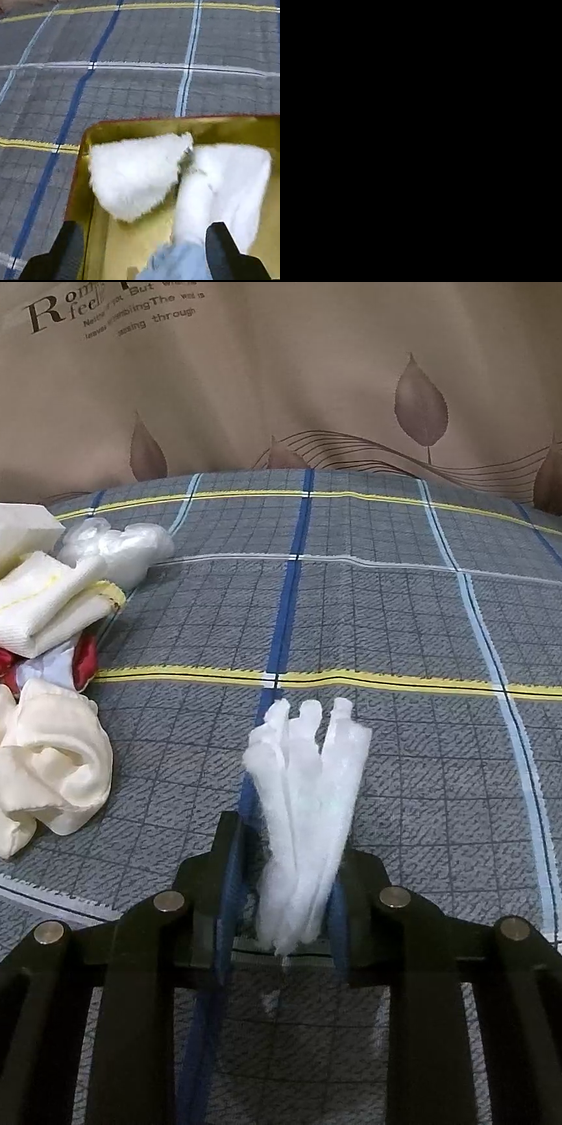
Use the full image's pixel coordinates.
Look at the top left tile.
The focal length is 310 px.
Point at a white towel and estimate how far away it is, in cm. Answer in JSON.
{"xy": [139, 175], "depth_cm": 18.6}
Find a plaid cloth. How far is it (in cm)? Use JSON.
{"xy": [149, 79], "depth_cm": 30.3}
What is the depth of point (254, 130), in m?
0.211
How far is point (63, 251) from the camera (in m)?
0.096
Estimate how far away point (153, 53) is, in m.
0.324
